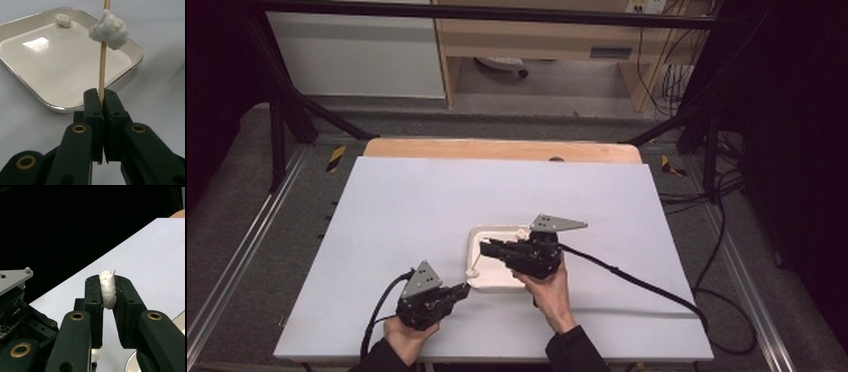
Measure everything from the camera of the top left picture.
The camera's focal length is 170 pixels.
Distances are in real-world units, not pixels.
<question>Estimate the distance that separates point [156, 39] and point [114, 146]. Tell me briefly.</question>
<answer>It's about 9.9 in.</answer>
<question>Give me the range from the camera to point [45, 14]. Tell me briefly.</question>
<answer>9.3 in.</answer>
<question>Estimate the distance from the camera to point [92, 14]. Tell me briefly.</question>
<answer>It's about 11.7 in away.</answer>
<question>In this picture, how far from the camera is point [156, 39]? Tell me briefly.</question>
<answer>I'd estimate 11.1 in.</answer>
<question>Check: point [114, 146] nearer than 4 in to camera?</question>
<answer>Yes</answer>
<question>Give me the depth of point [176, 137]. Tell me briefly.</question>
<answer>Point [176, 137] sits about 6.6 in away.</answer>
